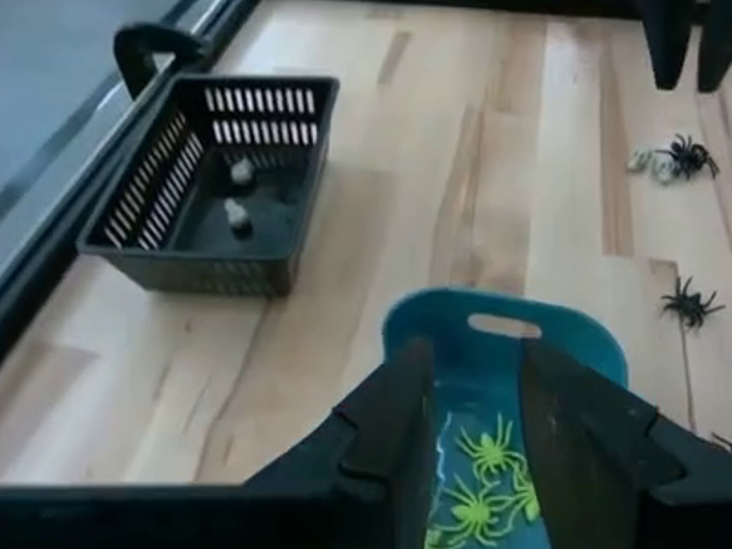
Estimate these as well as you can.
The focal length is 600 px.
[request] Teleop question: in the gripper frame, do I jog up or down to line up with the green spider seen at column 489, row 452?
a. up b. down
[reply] b
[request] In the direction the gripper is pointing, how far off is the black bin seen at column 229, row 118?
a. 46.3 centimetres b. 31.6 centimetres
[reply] b
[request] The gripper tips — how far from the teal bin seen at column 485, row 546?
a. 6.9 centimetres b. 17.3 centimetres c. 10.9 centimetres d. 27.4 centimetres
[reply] b
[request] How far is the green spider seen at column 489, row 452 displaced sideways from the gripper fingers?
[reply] 1.9 centimetres right
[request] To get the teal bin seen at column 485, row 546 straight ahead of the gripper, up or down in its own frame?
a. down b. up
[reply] a
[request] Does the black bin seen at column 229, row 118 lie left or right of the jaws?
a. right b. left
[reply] b
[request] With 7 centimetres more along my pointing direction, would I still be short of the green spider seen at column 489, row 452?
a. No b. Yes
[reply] b
